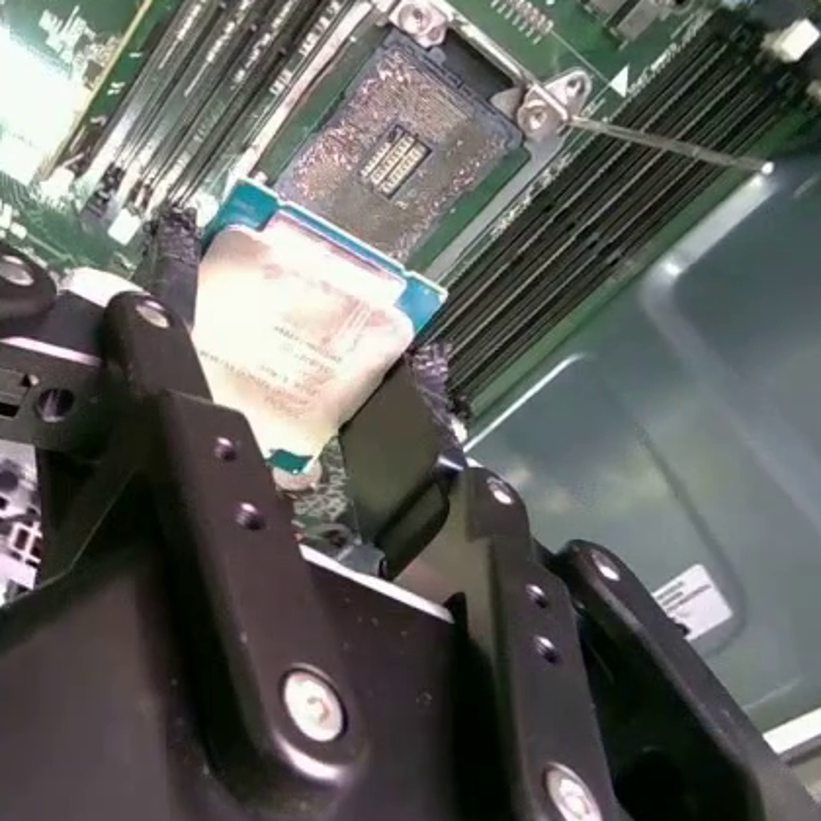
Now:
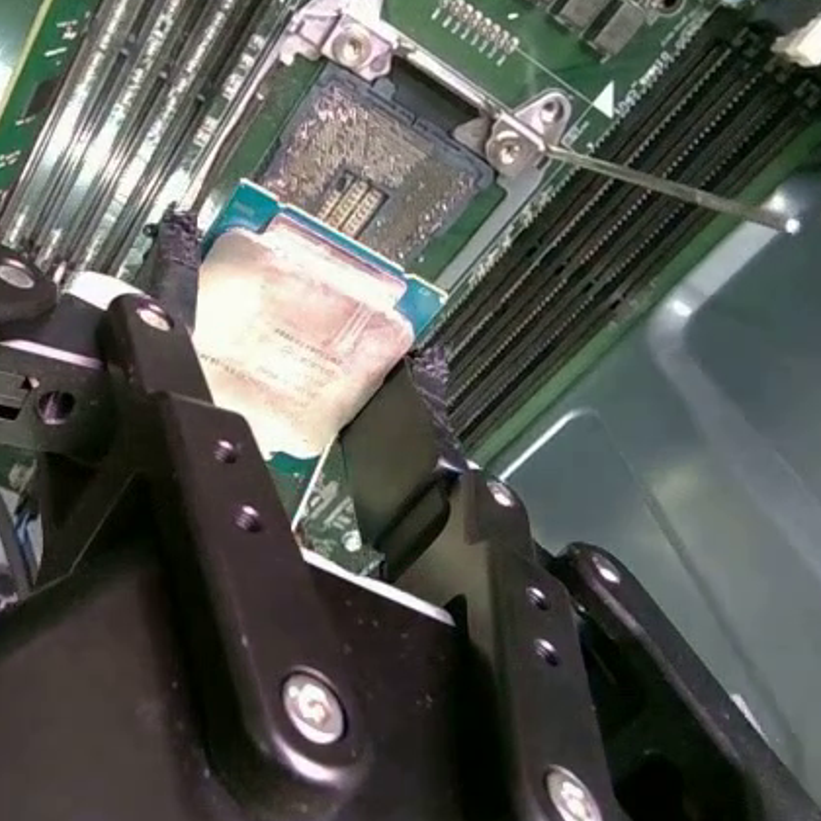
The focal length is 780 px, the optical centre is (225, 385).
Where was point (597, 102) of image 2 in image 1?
[613, 82]
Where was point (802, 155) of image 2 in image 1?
[779, 141]
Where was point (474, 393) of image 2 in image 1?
[488, 334]
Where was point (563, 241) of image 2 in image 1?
[575, 203]
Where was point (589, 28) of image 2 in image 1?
[612, 17]
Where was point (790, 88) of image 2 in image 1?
[774, 80]
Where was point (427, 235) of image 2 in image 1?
[460, 188]
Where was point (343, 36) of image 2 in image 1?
[408, 7]
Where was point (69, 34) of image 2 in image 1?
out of view
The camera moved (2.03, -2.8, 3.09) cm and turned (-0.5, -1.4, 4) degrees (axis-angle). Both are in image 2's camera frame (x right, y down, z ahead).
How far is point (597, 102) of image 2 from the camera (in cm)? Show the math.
In image 1: (613, 82)
Lens distortion: small
Without the rotation = (613, 82) rotated by (0.5, 1.4, -4) degrees = (616, 43)
Parallax in y = 43 - 102 = -59 px
Pixels from centre = 43 - 385 = -342 px
Depth = (focal length * move down - pixels from centre * move ahead) / parallax = (780 * (-2.8) - (-342) * 3.09) / (-59) = (-2184 - (-1056.78)) / (-59) = -1127.22 / (-59) = 19.1 cm
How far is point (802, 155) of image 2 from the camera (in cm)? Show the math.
In image 1: (779, 141)
Lens distortion: too large to triangulate
Estimated depth ~ 19.1 cm
